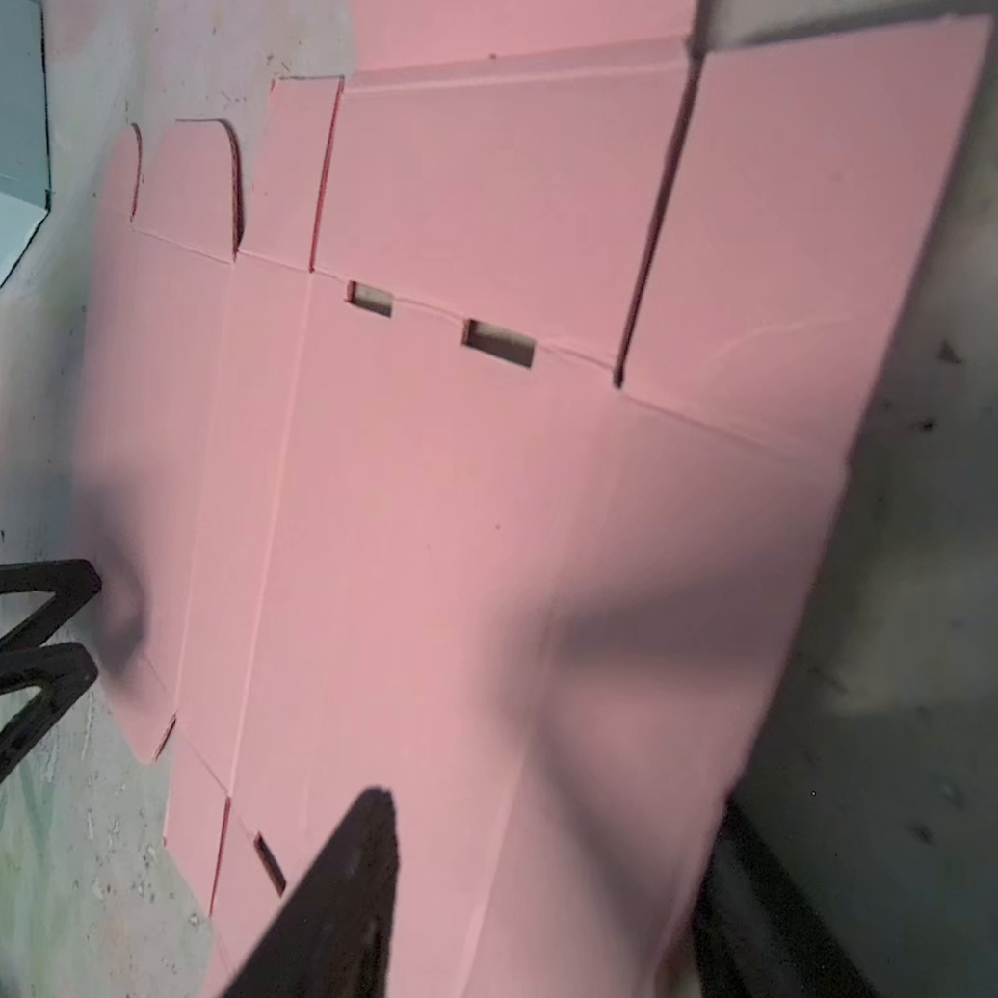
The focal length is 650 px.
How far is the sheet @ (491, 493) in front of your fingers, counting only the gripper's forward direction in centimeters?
3.8 cm
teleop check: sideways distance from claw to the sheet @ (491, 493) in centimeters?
0.5 cm to the left
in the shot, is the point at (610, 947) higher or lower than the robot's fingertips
Lower
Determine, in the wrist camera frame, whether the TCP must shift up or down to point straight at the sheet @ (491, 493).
Up
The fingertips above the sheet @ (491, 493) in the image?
No
